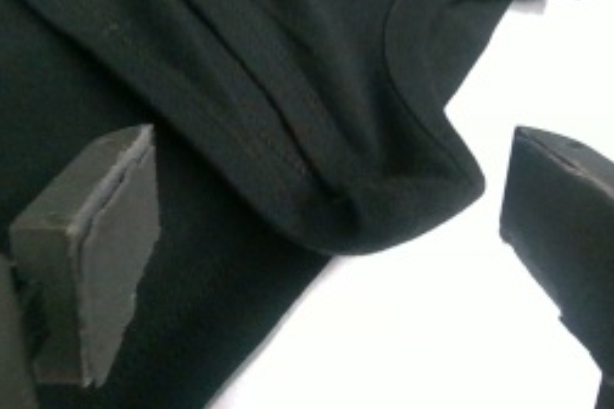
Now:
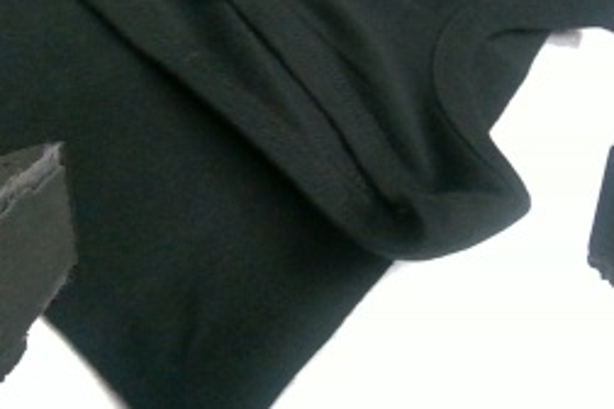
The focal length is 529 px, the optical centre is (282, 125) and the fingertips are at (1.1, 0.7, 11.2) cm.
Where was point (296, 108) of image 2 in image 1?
[226, 85]
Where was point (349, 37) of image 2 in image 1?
[292, 5]
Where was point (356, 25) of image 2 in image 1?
out of view
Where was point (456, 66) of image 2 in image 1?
[411, 36]
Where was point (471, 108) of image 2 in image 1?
[424, 82]
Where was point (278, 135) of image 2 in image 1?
[205, 116]
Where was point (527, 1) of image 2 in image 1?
out of view
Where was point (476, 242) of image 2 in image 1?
[420, 232]
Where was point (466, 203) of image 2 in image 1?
[409, 190]
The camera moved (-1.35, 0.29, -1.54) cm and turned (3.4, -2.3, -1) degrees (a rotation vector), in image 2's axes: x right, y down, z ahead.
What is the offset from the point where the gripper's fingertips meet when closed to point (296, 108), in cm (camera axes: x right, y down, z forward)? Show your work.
In image 1: (226, 85)
Lens distortion: small
Corrected for the turn = (226, 85) rotated by (-3.4, 2.3, 1) degrees = (248, 116)
Disparity in x = 248 - 296 = -48 px
Pixels from centre = 248 - 282 = -34 px
Depth = (focal length × move right - pixels from centre × move ahead) / disparity = (529 × (-1.35) - (-34) × (-1.54)) / (-48) = (-714.15 - 52.36) / (-48) = -766.51 / (-48) = 16.0 cm
Right of the camera = (x - centre x) × depth / focal length = (296 - 282) × 16.0 / 529 = 0.4 cm
Down from the camera = (y - centre y) × depth / focal length = (108 - 125) × 16.0 / 529 = -0.5 cm
From the fingertips = (right, down, depth) - fingertips = (0.4, -0.5, 16.0) - (1.1, 0.7, 11.2) = (-0.7, -1.2, 4.8) cm
Is that point where the fingertips would close? no
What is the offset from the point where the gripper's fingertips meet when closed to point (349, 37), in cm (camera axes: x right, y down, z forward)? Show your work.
In image 1: (292, 5)
Lens distortion: small
Corrected for the turn = (292, 5) rotated by (-3.4, 2.3, 1) degrees = (315, 38)
Disparity in x = 315 - 349 = -34 px
Pixels from centre = 315 - 282 = 33 px
Depth = (focal length × move right - pixels from centre × move ahead) / disparity = (529 × (-1.35) - 33 × (-1.54)) / (-34) = (-714.15 - (-50.82)) / (-34) = -663.33 / (-34) = 19.5 cm
Right of the camera = (x - centre x) × depth / focal length = (349 - 282) × 19.5 / 529 = 2.5 cm
Down from the camera = (y - centre y) × depth / focal length = (37 - 125) × 19.5 / 529 = -3.2 cm
From the fingertips = (right, down, depth) - fingertips = (2.5, -3.2, 19.5) - (1.1, 0.7, 11.2) = (1.4, -3.9, 8.3) cm
Is that point where the fingertips would close? no
